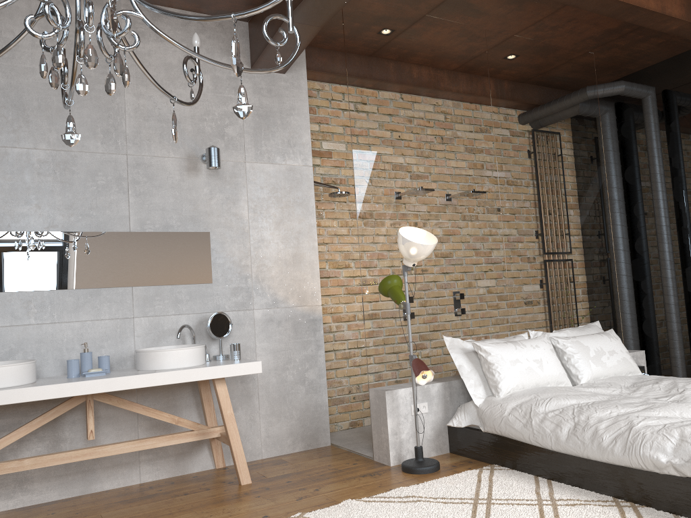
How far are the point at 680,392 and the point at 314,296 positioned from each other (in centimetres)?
262

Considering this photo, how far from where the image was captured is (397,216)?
4464 mm

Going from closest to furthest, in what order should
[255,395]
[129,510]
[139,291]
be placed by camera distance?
[129,510]
[139,291]
[255,395]

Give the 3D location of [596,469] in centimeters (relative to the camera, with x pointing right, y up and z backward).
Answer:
(133, -112, -318)

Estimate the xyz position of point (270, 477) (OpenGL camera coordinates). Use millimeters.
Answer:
(-493, -1432, -3925)

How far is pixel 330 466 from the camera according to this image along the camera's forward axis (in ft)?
13.4

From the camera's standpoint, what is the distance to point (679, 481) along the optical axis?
279 centimetres

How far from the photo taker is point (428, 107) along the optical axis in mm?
4718

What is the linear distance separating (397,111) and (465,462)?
101 inches

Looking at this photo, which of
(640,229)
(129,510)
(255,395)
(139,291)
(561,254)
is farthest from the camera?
(640,229)

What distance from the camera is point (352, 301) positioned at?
17.8 feet

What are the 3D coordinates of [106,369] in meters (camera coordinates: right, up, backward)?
(-1.47, -0.68, -3.69)

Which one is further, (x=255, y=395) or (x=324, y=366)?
(x=324, y=366)

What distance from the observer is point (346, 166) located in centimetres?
553

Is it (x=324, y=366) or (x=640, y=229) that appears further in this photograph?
(x=640, y=229)

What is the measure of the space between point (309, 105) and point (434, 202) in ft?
5.20

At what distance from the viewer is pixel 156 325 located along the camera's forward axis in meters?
4.14

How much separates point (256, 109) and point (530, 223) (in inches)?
98.2

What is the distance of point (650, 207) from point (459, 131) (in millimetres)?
2738

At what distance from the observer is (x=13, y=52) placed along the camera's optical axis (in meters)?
3.86

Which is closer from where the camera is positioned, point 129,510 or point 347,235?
point 129,510

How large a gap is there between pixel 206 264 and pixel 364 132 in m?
1.50

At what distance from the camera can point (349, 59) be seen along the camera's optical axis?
14.4 ft
